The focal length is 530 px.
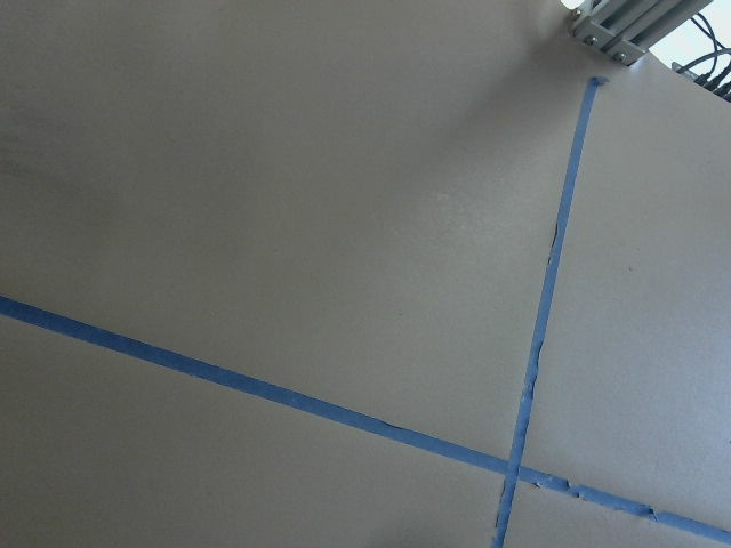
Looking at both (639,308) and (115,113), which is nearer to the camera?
(115,113)

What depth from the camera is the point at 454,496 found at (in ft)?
1.20

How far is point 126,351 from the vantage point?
31.9 centimetres

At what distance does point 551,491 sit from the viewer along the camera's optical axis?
1.270 feet

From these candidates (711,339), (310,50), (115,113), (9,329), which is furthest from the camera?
(711,339)

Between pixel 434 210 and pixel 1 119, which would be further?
pixel 434 210

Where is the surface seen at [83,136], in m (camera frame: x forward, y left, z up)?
(0.335, 0.178, 0.089)

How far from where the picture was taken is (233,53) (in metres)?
0.38

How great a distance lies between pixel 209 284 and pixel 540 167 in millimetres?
280

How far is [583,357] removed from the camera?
0.42 m

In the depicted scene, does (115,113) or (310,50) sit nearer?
(115,113)

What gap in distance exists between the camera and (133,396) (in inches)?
12.44

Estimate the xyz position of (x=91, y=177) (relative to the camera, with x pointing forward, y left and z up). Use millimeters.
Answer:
(332, 172, 62)

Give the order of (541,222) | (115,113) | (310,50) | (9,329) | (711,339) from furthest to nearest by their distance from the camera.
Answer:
1. (711,339)
2. (541,222)
3. (310,50)
4. (115,113)
5. (9,329)

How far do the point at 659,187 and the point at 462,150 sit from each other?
196mm

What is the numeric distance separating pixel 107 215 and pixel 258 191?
0.10m

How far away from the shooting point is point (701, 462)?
0.43 metres

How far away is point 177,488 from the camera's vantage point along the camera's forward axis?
0.31 metres

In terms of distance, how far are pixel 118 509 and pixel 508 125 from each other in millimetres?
389

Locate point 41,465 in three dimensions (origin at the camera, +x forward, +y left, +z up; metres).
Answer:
(0.295, 0.181, -0.105)

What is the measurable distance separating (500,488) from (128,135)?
34.8 centimetres

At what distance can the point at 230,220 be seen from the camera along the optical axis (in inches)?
13.90

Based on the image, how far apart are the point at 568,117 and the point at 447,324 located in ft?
0.72
